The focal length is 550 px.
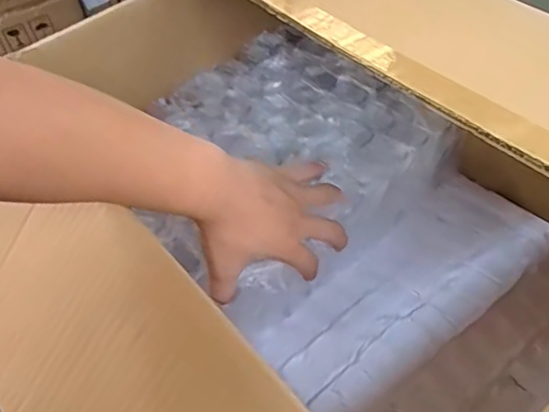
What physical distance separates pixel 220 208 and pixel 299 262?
0.346 ft

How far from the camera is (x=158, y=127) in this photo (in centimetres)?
34.8

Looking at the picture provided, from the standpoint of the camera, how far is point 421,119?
0.554 m

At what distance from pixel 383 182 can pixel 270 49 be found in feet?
0.773

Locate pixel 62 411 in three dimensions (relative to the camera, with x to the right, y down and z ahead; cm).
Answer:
(-14.1, 13.7, 36.6)

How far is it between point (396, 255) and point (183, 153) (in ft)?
0.959

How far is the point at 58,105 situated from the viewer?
0.949 ft

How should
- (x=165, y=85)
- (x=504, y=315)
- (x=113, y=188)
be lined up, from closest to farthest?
(x=113, y=188), (x=504, y=315), (x=165, y=85)

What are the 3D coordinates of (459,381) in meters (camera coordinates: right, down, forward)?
(0.160, 0.152, 0.473)

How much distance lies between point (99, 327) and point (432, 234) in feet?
1.195

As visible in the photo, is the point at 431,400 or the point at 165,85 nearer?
the point at 431,400

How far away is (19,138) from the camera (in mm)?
272

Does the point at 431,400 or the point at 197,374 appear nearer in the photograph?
the point at 197,374

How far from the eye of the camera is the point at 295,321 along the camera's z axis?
1.740ft

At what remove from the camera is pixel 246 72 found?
62.9 centimetres

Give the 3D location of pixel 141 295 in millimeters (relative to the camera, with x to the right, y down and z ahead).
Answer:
(-82, 55, 336)

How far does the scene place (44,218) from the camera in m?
0.406

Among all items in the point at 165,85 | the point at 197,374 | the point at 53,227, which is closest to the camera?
the point at 197,374

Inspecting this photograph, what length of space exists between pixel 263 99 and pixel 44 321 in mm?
327

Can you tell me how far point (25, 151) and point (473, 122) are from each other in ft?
0.832

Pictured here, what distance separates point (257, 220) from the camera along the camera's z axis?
0.431 meters

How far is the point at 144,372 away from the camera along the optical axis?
12.79 inches

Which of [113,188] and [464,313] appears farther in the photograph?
[464,313]
